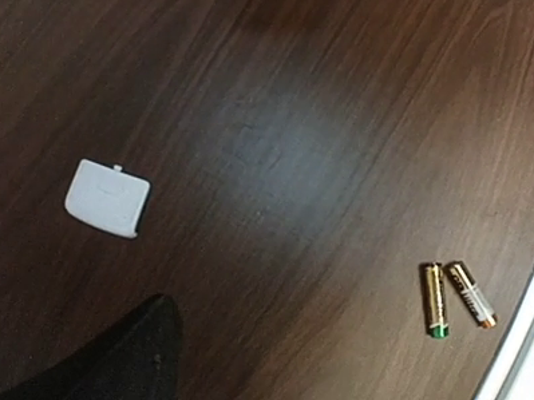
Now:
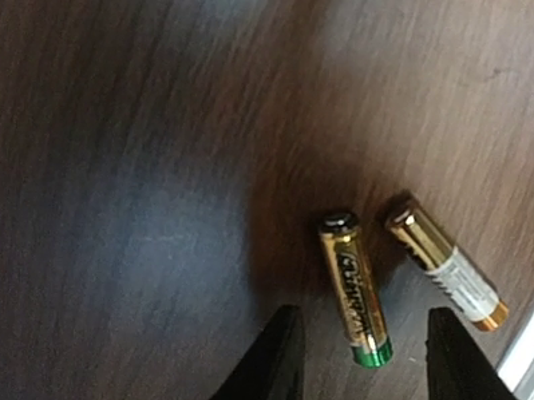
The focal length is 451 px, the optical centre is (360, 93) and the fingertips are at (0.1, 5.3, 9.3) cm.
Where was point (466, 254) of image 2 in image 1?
[480, 287]
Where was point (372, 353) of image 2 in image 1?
[440, 329]
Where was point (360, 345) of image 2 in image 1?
[438, 324]
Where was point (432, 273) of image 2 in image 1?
[464, 292]
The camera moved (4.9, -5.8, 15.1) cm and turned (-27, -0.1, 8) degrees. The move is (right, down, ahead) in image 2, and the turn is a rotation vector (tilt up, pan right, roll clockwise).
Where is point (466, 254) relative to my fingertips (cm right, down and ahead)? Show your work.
Match in image 1: (480, 287)
Lens distortion: too large to triangulate
Depth by eye ≈ 10.8 cm
Right of the camera ≈ 2.7 cm
Down from the camera ≈ 4.1 cm
From the fingertips = (right, down, depth) - fingertips = (2.7, 4.1, 10.8) - (0.1, 5.3, 9.3) = (2.6, -1.2, 1.5) cm
Between the fingers? no
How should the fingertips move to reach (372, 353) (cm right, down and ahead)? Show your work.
Match in image 1: (440, 329)
Lens distortion: noticeable, but triangulation still works here
With the camera's turn undone = (440, 329) rotated by (27, 0.1, -8) degrees = (447, 87)
Disparity in y = 87 - 353 = -266 px
Pixels from centre = 87 - 93 = -6 px
Depth = (focal length × move down - pixels from centre × move ahead) / disparity = (451 × (-5.8) - (-6) × 15.1) / (-266) = (-2615.8 - (-90.6)) / (-266) = -2525.2 / (-266) = 9.5 cm
Right of the camera ≈ 0.3 cm
Down from the camera ≈ 6.2 cm
From the fingertips = (right, down, depth) - fingertips = (0.3, 6.2, 9.5) - (0.1, 5.3, 9.3) = (0.2, 0.9, 0.2) cm
Between the fingers? yes
